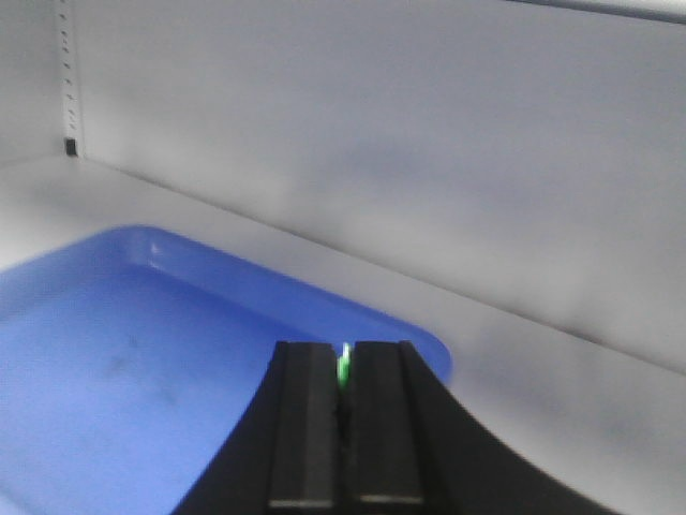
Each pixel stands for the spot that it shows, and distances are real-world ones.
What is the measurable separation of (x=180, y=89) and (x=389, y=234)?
301 mm

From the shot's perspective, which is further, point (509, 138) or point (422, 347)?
point (509, 138)

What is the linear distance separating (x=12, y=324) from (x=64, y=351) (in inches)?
2.11

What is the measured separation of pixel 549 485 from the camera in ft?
0.22

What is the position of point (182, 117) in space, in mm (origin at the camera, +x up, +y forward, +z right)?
(146, 633, -191)

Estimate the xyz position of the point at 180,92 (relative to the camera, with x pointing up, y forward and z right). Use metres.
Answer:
(0.172, 0.623, -0.190)

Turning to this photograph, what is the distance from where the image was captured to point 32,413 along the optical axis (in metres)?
0.32

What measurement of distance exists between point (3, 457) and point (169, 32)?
1.547 ft

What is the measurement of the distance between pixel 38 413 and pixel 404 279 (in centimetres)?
33.5

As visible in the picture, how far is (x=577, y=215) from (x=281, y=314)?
0.27 metres

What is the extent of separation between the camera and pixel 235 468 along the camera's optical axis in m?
0.08

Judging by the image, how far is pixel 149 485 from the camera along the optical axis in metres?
0.29

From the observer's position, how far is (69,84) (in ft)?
2.28

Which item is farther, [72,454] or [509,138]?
[509,138]

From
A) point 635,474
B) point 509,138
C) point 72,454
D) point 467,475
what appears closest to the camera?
point 467,475

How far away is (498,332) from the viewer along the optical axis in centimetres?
47.3

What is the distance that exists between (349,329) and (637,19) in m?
0.32

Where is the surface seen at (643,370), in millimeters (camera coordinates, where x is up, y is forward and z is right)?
(-109, 447, 251)

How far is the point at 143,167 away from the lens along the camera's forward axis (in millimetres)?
691

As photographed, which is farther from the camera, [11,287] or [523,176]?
[523,176]

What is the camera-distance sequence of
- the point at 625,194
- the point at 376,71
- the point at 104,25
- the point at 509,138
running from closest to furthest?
the point at 625,194, the point at 509,138, the point at 376,71, the point at 104,25

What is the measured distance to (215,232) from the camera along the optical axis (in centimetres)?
58.1

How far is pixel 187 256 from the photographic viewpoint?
47.3 centimetres
